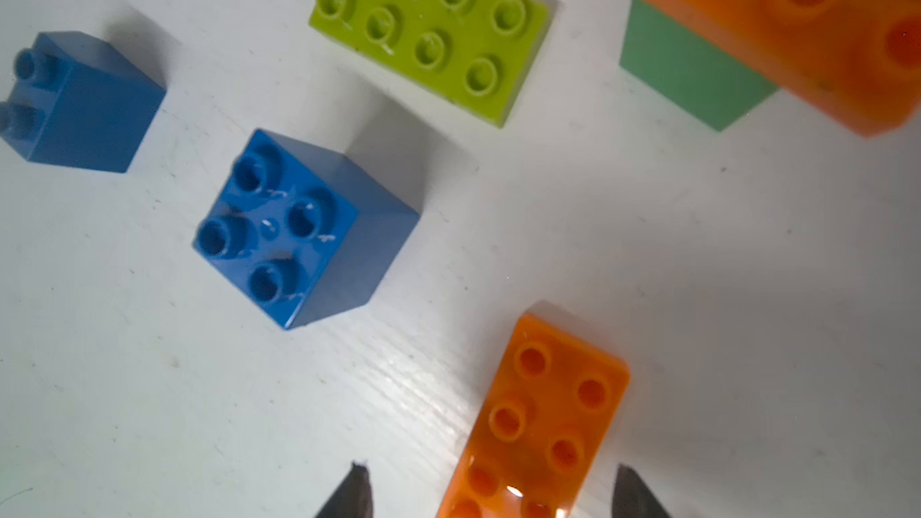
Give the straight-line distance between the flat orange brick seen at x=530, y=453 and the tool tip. roughly 1.0 inches
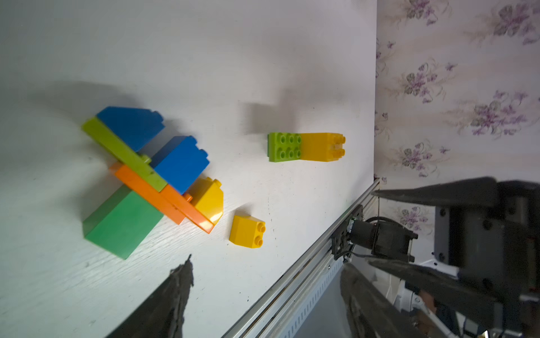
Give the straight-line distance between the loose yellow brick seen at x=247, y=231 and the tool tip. roughly 5.9 inches
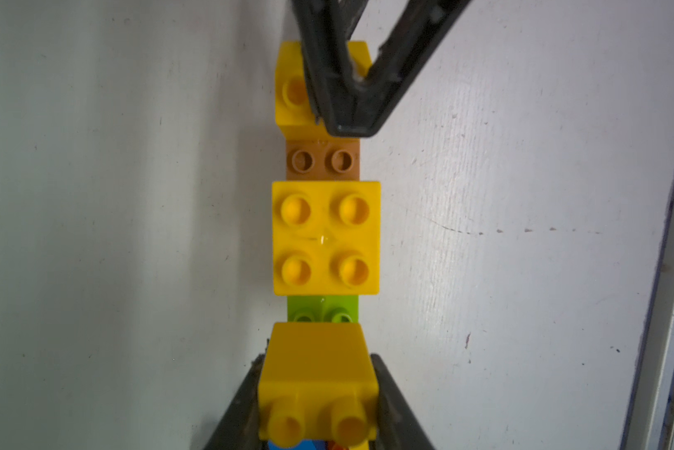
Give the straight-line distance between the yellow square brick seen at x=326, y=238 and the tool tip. roughly 1.7 inches
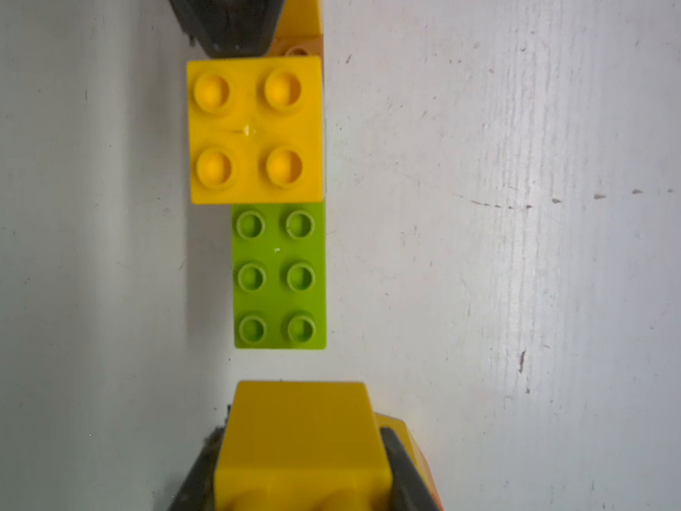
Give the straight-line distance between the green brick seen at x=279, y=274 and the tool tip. roughly 1.6 inches
